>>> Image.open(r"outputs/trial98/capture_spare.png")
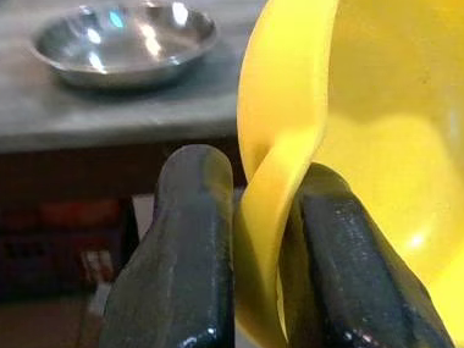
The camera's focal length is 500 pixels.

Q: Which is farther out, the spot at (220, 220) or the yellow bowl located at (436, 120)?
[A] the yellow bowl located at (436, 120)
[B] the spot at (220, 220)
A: A
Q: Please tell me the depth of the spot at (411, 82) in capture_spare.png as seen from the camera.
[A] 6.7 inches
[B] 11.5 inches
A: A
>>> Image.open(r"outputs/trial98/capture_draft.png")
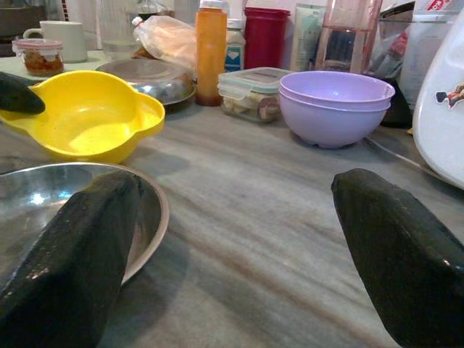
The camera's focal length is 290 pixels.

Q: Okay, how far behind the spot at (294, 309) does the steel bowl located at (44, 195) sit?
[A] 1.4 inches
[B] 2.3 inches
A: B
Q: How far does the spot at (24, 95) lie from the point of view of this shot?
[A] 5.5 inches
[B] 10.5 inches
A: B
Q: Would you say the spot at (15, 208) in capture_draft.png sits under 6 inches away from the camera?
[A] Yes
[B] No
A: B
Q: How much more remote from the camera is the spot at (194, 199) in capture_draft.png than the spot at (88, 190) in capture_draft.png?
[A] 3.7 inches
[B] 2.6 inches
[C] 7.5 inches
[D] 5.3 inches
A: C
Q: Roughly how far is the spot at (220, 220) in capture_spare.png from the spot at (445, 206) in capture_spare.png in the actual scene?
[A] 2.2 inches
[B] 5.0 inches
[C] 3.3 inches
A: B
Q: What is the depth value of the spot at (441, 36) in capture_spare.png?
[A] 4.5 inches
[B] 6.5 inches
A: B
